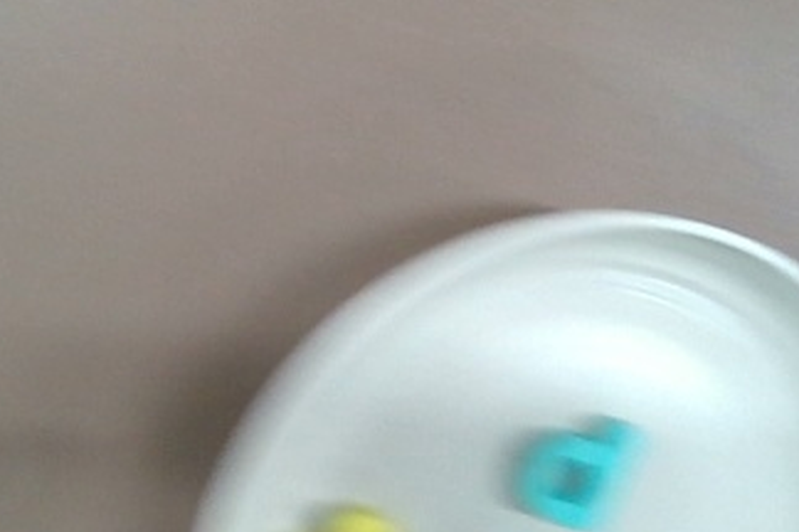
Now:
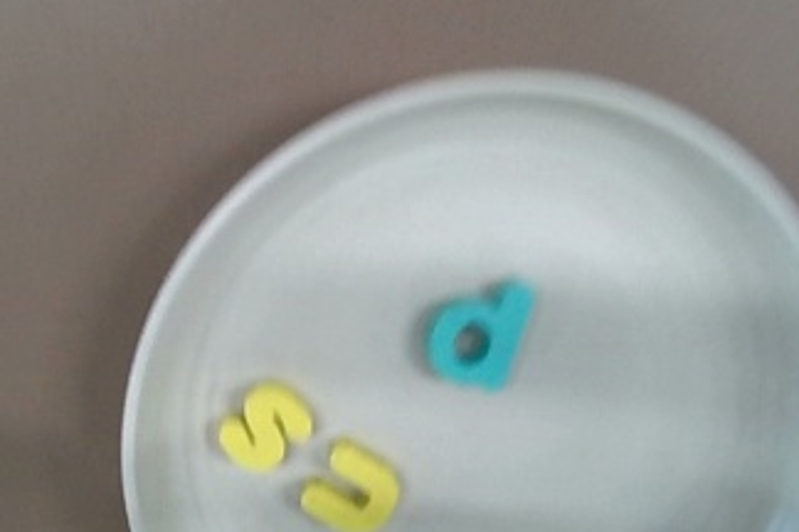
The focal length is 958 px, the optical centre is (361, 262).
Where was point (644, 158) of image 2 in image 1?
[761, 310]
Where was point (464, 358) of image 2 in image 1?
[553, 494]
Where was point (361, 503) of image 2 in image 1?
out of view
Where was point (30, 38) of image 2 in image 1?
[152, 99]
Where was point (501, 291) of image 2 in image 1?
[600, 429]
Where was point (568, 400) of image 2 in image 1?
out of view
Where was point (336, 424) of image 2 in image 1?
out of view
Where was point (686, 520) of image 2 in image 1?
out of view
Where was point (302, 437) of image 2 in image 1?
out of view
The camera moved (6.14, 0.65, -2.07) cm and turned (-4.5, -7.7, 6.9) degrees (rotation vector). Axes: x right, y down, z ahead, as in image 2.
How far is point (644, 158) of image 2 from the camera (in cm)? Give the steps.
In image 1: (761, 310)
Lens distortion: small
With the camera's turn undone = (761, 310) rotated by (4.5, 7.7, -6.9) degrees = (921, 176)
Parallax in x = 921 - 644 = 277 px
Pixels from centre = 921 - 361 = 560 px
Depth = (focal length × move right - pixels from centre × move ahead) / parallax = (958 × 6.14 - 560 × (-2.07)) / 277 = (5882.12 - (-1159.2)) / 277 = 7041.32 / 277 = 25.4 cm
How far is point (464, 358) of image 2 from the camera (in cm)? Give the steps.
In image 1: (553, 494)
Lens distortion: small
With the camera's turn undone = (553, 494) rotated by (4.5, 7.7, -6.9) degrees = (710, 390)
Parallax in x = 710 - 464 = 246 px
Pixels from centre = 710 - 361 = 349 px
Depth = (focal length × move right - pixels from centre × move ahead) / parallax = (958 × 6.14 - 349 × (-2.07)) / 246 = (5882.12 - (-722.43)) / 246 = 6604.55 / 246 = 26.8 cm
